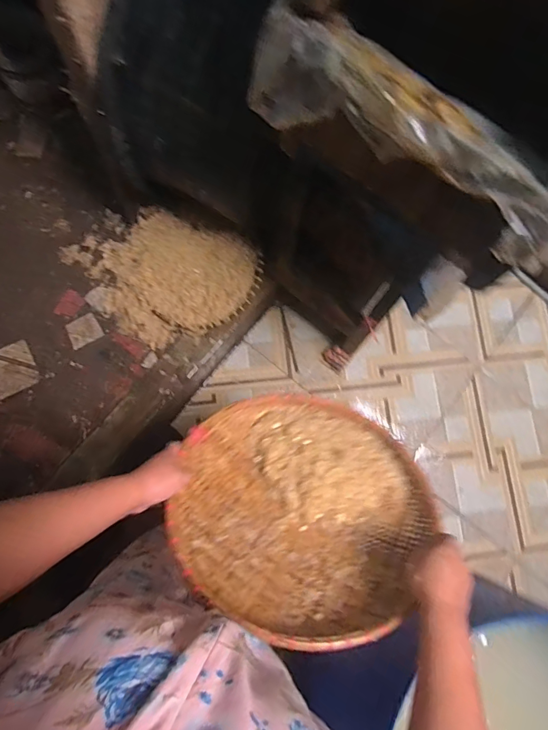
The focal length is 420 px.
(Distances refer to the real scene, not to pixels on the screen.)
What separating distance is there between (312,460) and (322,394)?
677mm

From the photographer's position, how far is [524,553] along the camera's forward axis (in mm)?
1214

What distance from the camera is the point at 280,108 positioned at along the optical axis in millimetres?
515

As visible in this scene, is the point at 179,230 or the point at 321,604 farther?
the point at 179,230

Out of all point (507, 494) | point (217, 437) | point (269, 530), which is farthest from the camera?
point (507, 494)

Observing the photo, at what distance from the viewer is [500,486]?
123.5cm

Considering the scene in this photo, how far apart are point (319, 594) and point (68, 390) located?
34.85 inches

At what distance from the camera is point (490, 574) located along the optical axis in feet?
3.954

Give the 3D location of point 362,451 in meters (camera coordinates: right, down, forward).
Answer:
(0.136, 0.134, 0.644)

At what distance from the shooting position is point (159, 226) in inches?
45.30

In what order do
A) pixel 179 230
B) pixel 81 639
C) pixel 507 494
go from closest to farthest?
pixel 81 639 < pixel 179 230 < pixel 507 494

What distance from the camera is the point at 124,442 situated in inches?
42.09

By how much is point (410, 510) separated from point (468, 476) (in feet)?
2.465

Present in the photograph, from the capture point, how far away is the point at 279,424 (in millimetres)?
664

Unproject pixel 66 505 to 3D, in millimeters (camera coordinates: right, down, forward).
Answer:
(-205, 139, 412)

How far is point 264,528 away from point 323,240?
0.679m

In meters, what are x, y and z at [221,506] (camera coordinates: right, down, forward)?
(-0.073, 0.198, 0.582)

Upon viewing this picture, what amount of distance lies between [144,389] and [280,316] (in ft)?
1.534

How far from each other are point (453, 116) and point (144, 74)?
1.773 ft

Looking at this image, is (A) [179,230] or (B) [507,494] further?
(B) [507,494]

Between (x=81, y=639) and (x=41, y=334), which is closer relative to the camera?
(x=81, y=639)

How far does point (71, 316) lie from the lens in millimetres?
1175

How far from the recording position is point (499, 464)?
125.1cm
